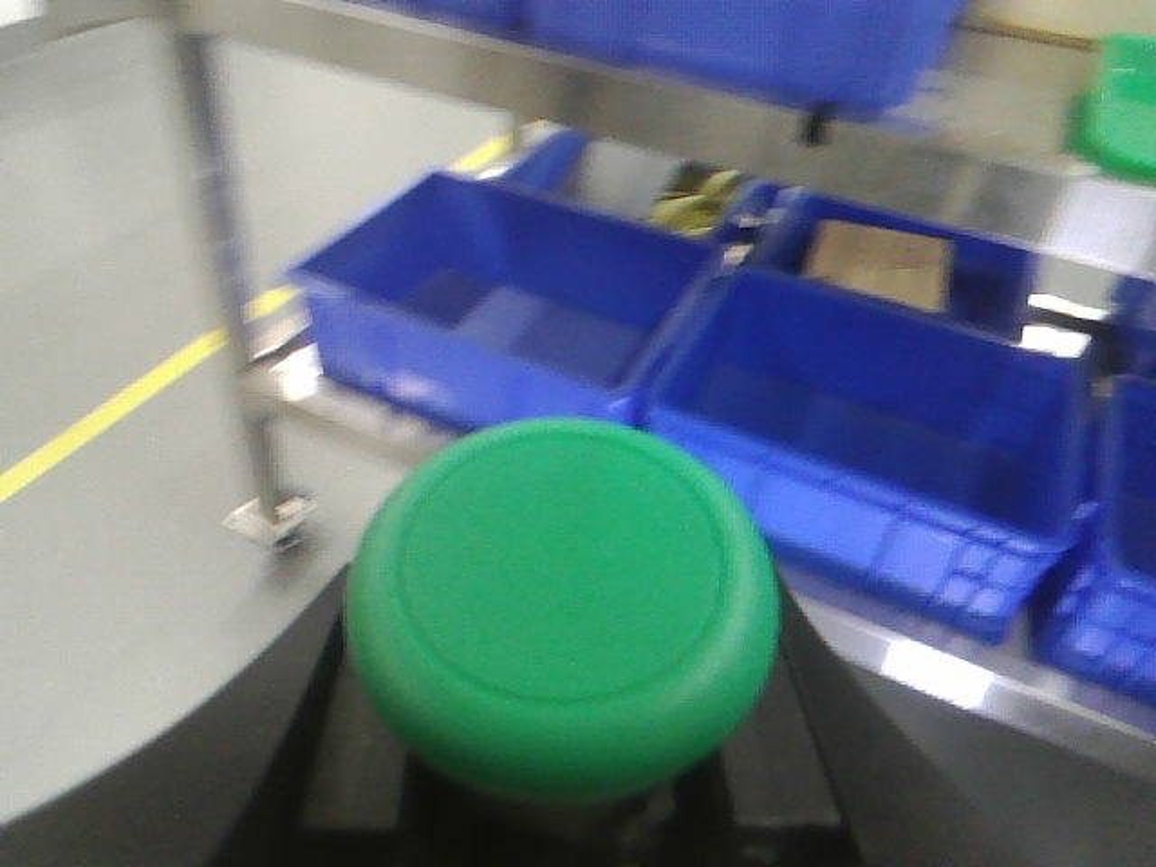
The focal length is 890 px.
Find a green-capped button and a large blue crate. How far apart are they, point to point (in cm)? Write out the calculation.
Green-capped button: at (564, 613), depth ≈ 8.0 cm
Large blue crate: at (900, 450), depth ≈ 110.4 cm
Difference in the image plane ≈ 42.6 cm
Depth difference = 110.4 - 8.0 = 102.4 cm
Straight-line distance = sqrt(difference in the image plane^2 + depth difference^2) = sqrt(42.6^2 + 102.4^2) = 110.9 cm
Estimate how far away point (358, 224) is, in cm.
114.3
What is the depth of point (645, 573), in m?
0.08
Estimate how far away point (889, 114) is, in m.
0.66
